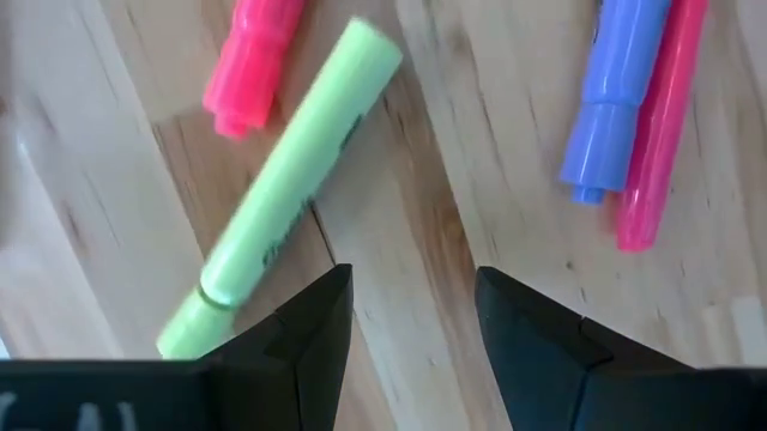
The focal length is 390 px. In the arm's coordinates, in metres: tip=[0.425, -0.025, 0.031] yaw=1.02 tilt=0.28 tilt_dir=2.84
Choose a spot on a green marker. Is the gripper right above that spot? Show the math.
Green marker: pixel (363, 61)
Where the gripper would land: (421, 272)
Error right in the picture: about -0.017 m
Error up in the picture: about 0.061 m
Picture right, in the arm's axes = (cos(yaw), sin(yaw)) = (cos(1.02), sin(1.02)) = (0.523, 0.852)
Picture up, in the arm's axes = (-sin(yaw), cos(yaw)) = (-0.852, 0.523)
Move = error right * picture right + error up * picture up = -0.017 * (0.523, 0.852) + 0.061 * (-0.852, 0.523) = (-0.061, 0.017) m
Goal = tip + move = (0.425, -0.025) + (-0.061, 0.017) = (0.364, -0.008) m
Length of the move = sqrt((-0.061)^2 + 0.017^2) = 0.063 m
Lined up (within 0.02 m)? 0.063 >= 0.02, so no
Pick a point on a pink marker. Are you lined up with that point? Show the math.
Pink marker: pixel (664, 107)
Where the gripper would land: (421, 272)
Error right in the picture: about 0.069 m
Error up in the picture: about 0.050 m
Picture right, in the arm's axes = (cos(yaw), sin(yaw)) = (cos(1.02), sin(1.02)) = (0.523, 0.852)
Picture up, in the arm's axes = (-sin(yaw), cos(yaw)) = (-0.852, 0.523)
Move = error right * picture right + error up * picture up = 0.069 * (0.523, 0.852) + 0.050 * (-0.852, 0.523) = (-0.007, 0.085) m
Goal = tip + move = (0.425, -0.025) + (-0.007, 0.085) = (0.418, 0.060) m
Length of the move = sqrt((-0.007)^2 + 0.085^2) = 0.085 m
Lined up (within 0.02 m)? 0.085 >= 0.02, so no
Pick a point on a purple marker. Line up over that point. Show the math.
Purple marker: pixel (632, 18)
Where the gripper would land: (421, 272)
Error right in the picture: about 0.055 m
Error up in the picture: about 0.073 m
Picture right, in the arm's axes = (cos(yaw), sin(yaw)) = (cos(1.02), sin(1.02)) = (0.523, 0.852)
Picture up, in the arm's axes = (-sin(yaw), cos(yaw)) = (-0.852, 0.523)
Move = error right * picture right + error up * picture up = 0.055 * (0.523, 0.852) + 0.073 * (-0.852, 0.523) = (-0.033, 0.085) m
Goal = tip + move = (0.425, -0.025) + (-0.033, 0.085) = (0.392, 0.060) m
Length of the move = sqrt((-0.033)^2 + 0.085^2) = 0.091 m
Lined up before moving (within 0.02 m)? 0.091 >= 0.02, so no
